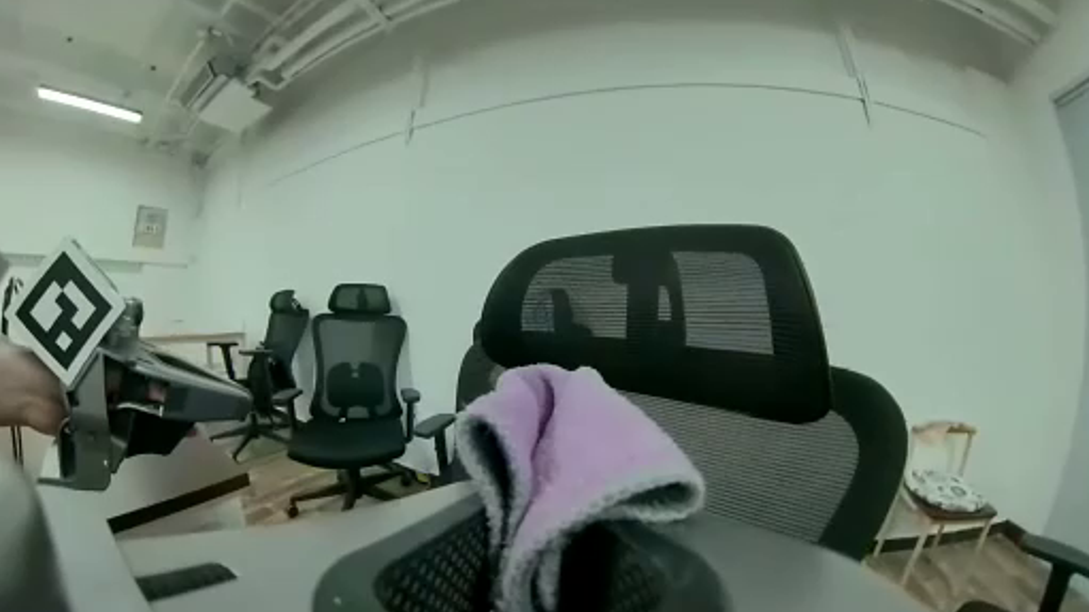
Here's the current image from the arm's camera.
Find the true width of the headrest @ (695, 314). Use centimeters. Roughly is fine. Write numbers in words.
eighteen centimetres
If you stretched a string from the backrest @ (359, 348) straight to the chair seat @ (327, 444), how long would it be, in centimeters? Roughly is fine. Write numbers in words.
fifty-eight centimetres
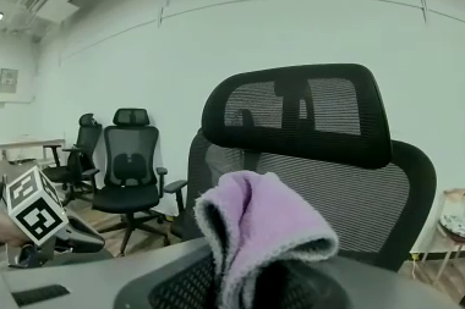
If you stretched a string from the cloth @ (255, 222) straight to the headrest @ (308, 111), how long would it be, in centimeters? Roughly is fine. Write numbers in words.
twenty-eight centimetres
